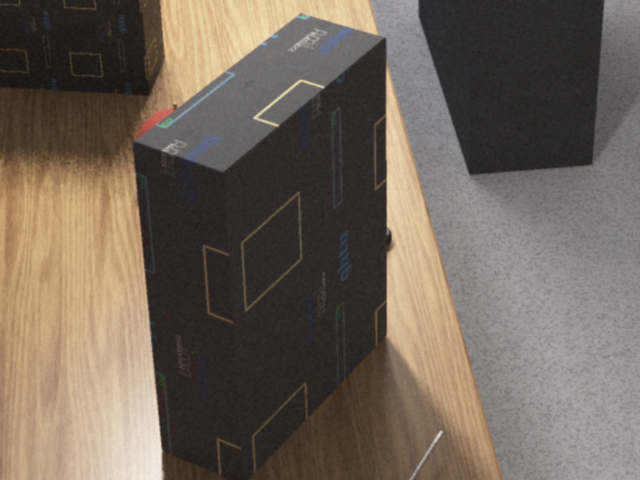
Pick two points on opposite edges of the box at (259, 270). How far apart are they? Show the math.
Actual span ≈ 24.2 cm
Edge pixels: (259, 45), (259, 467)
Span in pixels = 467 − 45 = 422 px
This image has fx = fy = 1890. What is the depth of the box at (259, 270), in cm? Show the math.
Distance = focal length × actual span ÷ span in pixels = 1890 × 24.2 ÷ 422 = 108.4 cm
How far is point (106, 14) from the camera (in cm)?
139.6
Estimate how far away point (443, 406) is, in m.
1.133
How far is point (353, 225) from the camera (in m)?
1.101
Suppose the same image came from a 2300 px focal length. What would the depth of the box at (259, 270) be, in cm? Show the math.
Distance = focal length × actual span ÷ span in pixels = 2300 × 24.2 ÷ 422 = 131.9 cm
